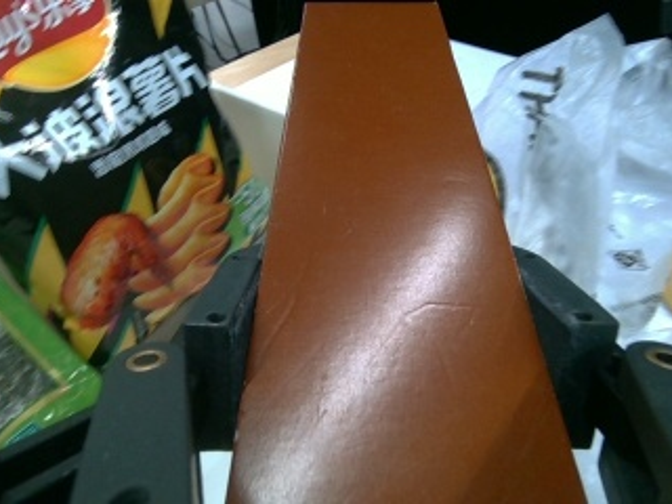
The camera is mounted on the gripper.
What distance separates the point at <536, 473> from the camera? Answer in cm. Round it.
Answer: 6 cm
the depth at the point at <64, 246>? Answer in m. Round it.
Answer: 0.19 m
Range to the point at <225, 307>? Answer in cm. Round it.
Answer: 7 cm
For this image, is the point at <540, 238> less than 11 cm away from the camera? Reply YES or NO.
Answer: NO
